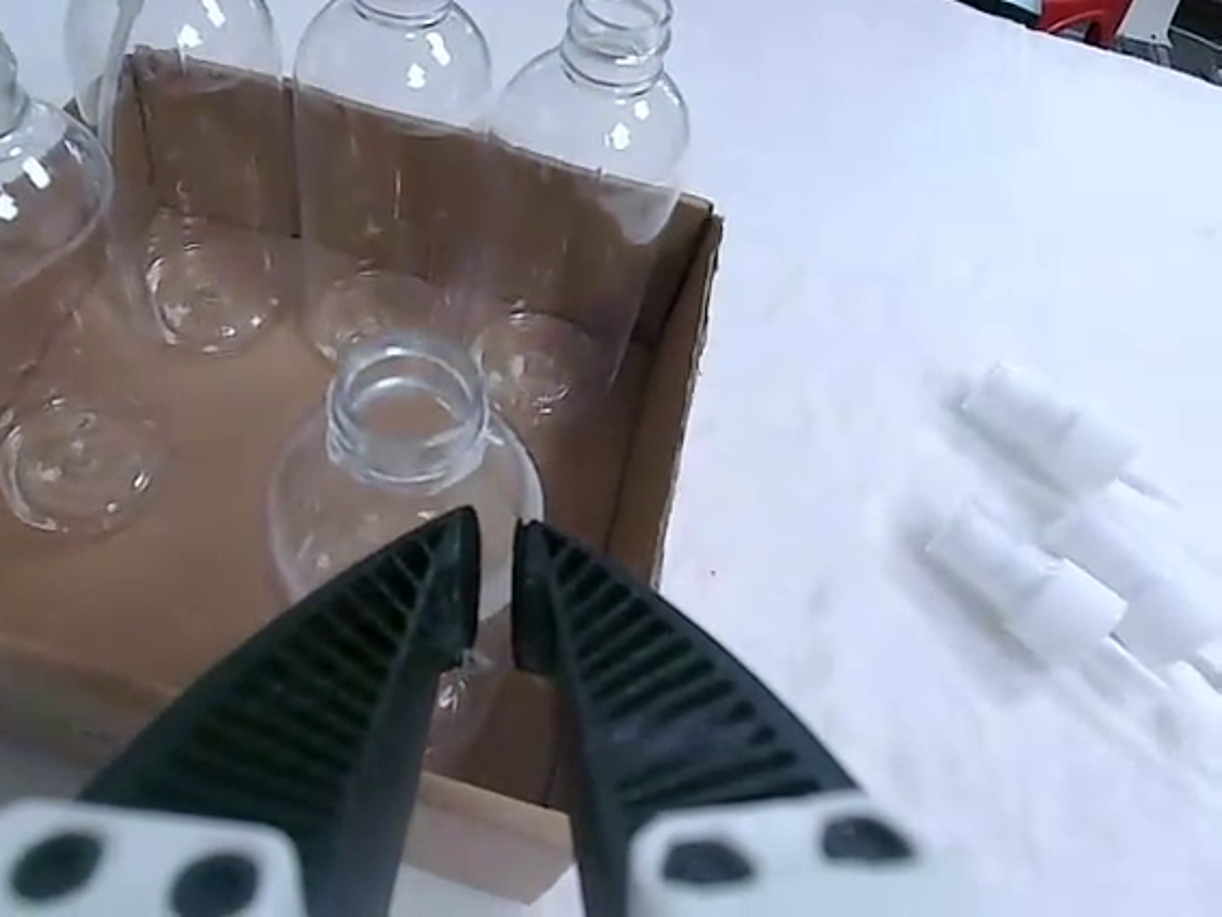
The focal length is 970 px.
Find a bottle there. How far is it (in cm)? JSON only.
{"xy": [589, 122], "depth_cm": 19.5}
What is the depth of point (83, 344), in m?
0.261
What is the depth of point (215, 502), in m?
0.241
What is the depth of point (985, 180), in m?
0.366
